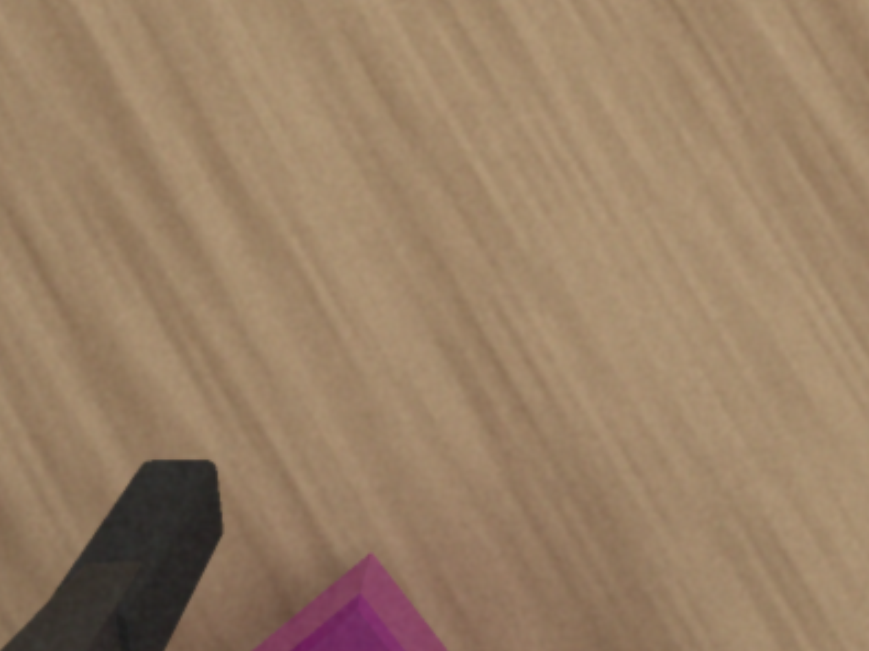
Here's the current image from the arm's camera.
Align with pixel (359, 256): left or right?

Left.

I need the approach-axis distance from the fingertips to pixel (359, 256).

5.0 cm.

